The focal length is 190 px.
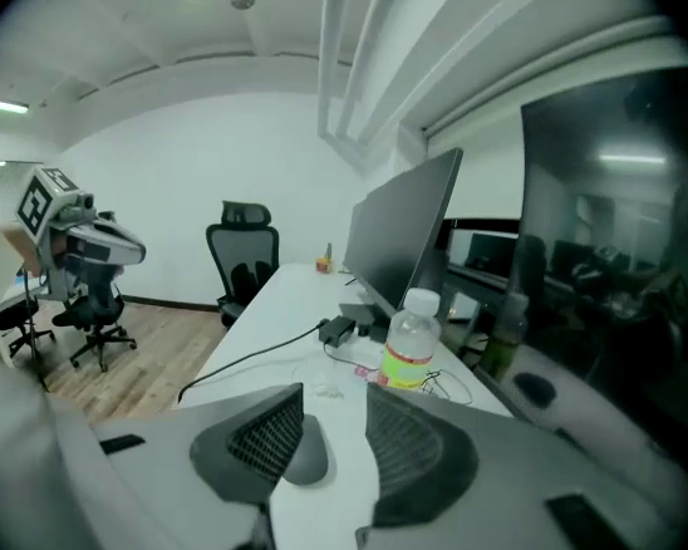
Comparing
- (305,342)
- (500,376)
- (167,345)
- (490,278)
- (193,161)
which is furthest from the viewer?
(193,161)

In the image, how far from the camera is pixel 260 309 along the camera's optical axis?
58.8 centimetres

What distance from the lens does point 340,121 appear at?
1388mm

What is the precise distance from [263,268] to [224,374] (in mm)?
949

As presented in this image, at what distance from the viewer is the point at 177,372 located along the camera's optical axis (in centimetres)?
99.1

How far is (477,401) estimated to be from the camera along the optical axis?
279 millimetres

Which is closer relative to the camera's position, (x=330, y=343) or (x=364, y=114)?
(x=330, y=343)

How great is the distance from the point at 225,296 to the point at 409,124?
2.128 meters

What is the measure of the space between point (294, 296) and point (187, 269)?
177.9cm

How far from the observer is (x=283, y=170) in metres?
1.654

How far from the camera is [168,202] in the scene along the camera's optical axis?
1510 mm

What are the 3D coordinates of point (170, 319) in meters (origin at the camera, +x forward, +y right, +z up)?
(1.579, -1.887, -0.450)

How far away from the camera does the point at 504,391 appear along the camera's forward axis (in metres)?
0.168

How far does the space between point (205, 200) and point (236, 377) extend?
1.987m

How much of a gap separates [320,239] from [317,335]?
1476 mm

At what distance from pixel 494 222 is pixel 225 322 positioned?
135.9 cm

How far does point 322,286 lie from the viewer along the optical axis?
2.964 feet

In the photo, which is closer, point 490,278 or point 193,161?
point 490,278

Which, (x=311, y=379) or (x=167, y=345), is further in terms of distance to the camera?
(x=167, y=345)

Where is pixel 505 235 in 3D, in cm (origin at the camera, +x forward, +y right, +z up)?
(61.4, 62.7, 16.4)

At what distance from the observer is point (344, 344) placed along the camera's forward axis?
41.0 centimetres

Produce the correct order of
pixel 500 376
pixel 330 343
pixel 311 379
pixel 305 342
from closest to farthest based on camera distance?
pixel 500 376 → pixel 311 379 → pixel 330 343 → pixel 305 342

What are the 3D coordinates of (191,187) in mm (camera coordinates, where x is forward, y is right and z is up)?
(1530, -1523, 914)
